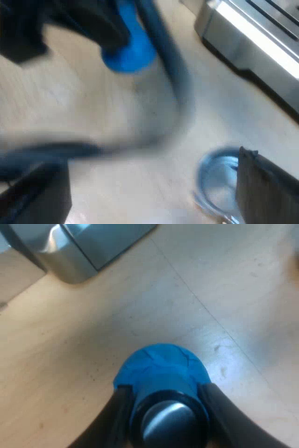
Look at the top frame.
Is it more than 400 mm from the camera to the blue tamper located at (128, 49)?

No.

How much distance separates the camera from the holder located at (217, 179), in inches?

Approximately 10.2 in.

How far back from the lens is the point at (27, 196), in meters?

About 0.071 m from the camera.

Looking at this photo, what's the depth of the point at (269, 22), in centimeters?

The depth is 26.2 cm.

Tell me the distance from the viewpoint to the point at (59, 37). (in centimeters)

The camera is 33.4 cm from the point at (59, 37).

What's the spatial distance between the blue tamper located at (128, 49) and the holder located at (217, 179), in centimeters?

Straight line: 14.0 cm.

